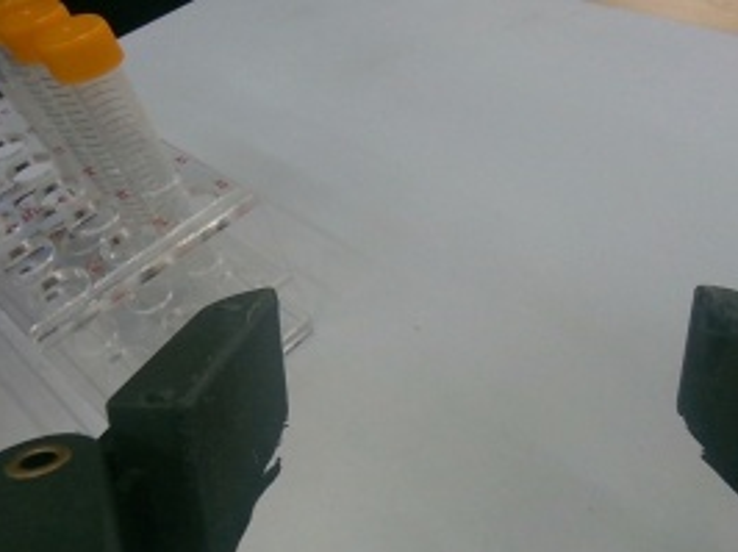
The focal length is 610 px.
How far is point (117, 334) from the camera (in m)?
0.216
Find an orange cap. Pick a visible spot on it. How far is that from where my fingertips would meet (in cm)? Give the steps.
Where the fingertips would meet: pixel (488, 367), depth ≈ 11.2 cm
Orange cap: pixel (79, 48), depth ≈ 16.6 cm
Forward = object depth - fingertip depth = 16.6 - 11.2 = 5.4 cm
Right of the fingertips ≈ -10.9 cm
Down from the fingertips ≈ -8.5 cm
Straight-line distance = √(forward² + right² + down²) = √(5.4² + (-10.9)² + (-8.5)²) = 14.8 cm
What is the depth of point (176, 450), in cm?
7.1
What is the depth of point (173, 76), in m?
0.404
